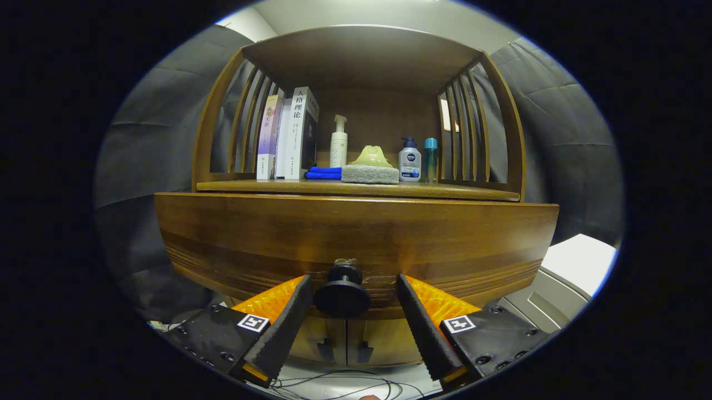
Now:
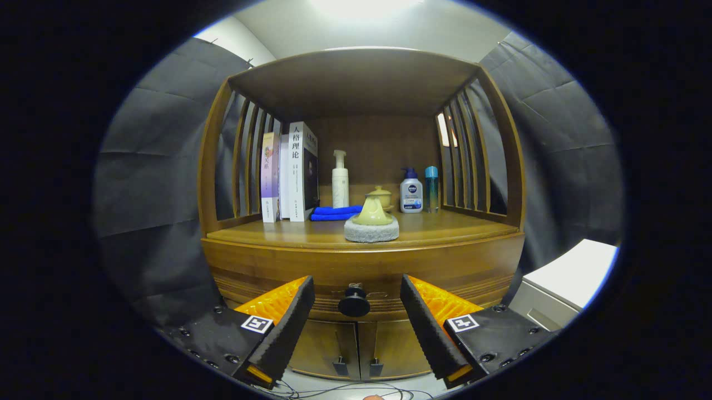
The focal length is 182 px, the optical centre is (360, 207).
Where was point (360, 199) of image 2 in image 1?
hidden
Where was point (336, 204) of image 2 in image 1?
[333, 165]
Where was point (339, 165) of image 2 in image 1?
[339, 130]
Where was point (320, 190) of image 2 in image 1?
[317, 156]
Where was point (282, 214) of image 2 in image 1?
[277, 173]
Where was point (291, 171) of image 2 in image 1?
[290, 130]
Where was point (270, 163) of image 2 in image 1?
[271, 122]
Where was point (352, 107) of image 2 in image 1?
[356, 80]
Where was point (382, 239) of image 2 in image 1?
[381, 180]
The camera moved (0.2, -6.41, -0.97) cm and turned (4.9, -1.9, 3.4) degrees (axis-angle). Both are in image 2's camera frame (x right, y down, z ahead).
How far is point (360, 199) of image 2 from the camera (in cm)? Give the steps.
In image 1: hidden, so can't triangulate
Depth ≈ 57.1 cm
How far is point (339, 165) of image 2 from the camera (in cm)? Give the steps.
In image 1: (339, 130)
Lens distortion: too large to triangulate
Depth ≈ 47.4 cm
